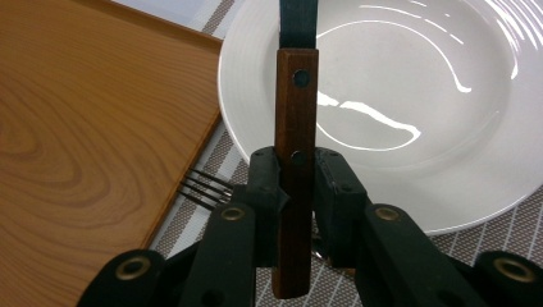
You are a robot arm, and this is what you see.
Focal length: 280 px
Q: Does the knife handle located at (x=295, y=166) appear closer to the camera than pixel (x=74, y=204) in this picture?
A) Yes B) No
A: A) Yes
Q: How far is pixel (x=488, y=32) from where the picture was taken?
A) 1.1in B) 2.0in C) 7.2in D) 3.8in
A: C) 7.2in
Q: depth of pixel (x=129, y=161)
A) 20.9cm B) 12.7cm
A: A) 20.9cm
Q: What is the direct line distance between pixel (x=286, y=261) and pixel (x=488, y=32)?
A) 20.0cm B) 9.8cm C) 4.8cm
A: A) 20.0cm
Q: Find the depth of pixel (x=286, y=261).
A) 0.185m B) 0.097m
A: B) 0.097m
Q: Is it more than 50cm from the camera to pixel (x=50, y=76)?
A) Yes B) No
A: B) No
